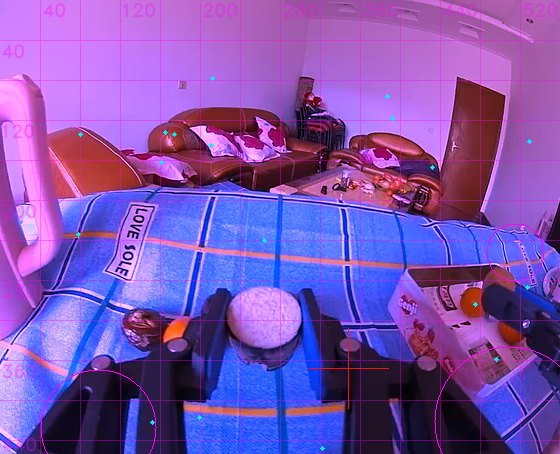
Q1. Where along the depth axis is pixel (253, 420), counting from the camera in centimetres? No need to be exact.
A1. 13 centimetres

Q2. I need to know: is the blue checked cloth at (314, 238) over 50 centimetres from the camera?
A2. no

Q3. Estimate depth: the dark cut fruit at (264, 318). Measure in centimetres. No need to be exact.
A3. 10 centimetres

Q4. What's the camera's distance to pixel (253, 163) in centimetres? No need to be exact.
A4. 224 centimetres

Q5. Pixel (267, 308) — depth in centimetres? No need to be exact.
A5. 10 centimetres

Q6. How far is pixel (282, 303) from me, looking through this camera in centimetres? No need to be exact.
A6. 11 centimetres

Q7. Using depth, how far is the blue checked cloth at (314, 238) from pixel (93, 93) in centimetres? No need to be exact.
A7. 220 centimetres

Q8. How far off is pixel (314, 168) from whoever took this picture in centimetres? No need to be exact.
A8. 315 centimetres

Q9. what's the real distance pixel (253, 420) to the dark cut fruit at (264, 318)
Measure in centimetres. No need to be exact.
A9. 9 centimetres

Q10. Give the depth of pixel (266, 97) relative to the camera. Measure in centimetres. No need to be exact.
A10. 339 centimetres

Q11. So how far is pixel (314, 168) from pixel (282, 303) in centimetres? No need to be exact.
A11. 317 centimetres

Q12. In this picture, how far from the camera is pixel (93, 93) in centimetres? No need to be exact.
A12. 146 centimetres

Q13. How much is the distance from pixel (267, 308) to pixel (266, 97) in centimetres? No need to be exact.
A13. 379 centimetres

